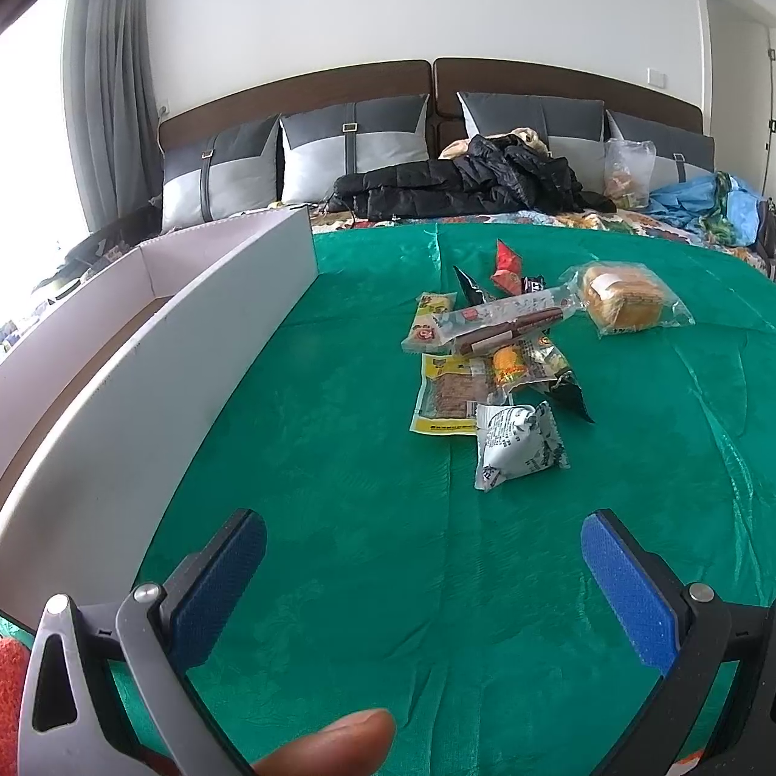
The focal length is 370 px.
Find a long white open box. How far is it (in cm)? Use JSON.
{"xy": [131, 375], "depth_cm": 17.4}
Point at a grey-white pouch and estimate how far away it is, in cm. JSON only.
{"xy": [517, 445], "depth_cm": 20.0}
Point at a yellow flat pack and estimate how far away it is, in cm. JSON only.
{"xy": [453, 397], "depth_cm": 26.4}
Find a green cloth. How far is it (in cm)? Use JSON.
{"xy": [356, 533], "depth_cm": 19.8}
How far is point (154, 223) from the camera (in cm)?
123.0
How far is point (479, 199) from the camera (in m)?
0.95
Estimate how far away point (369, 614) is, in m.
0.16
